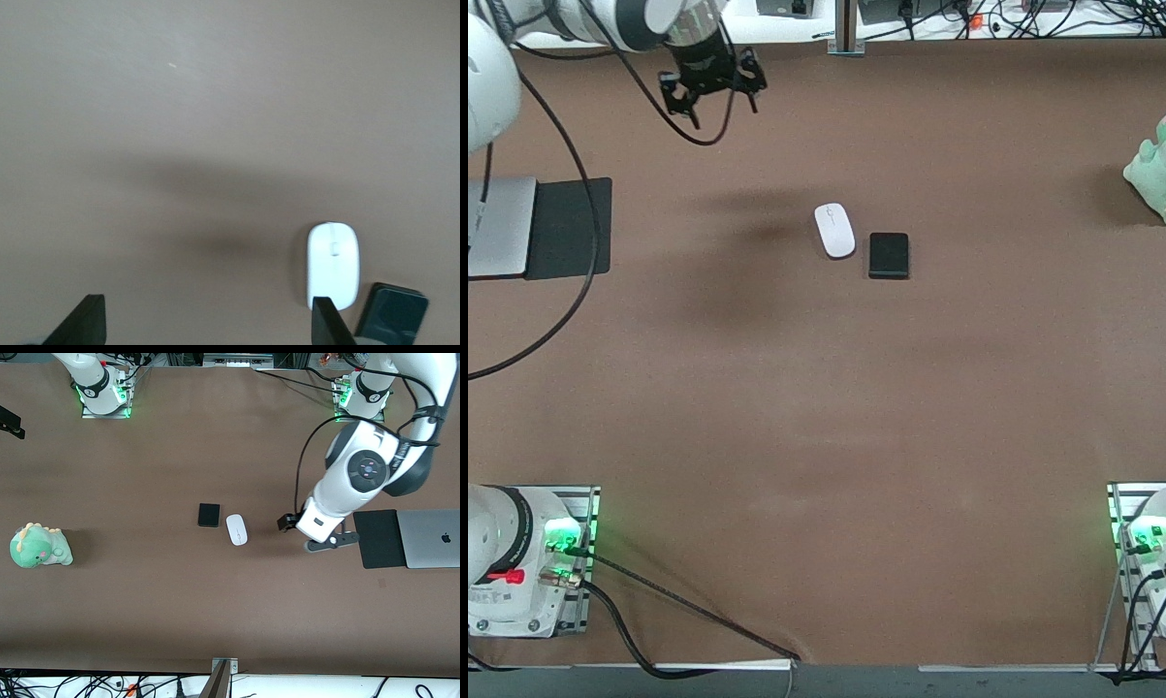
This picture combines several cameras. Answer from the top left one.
To grasp the mouse located at 332,264, the jaws have to slide right.
In the pointing direction, the distance still to close between the jaws and the mouse located at 332,264 is 23.1 cm.
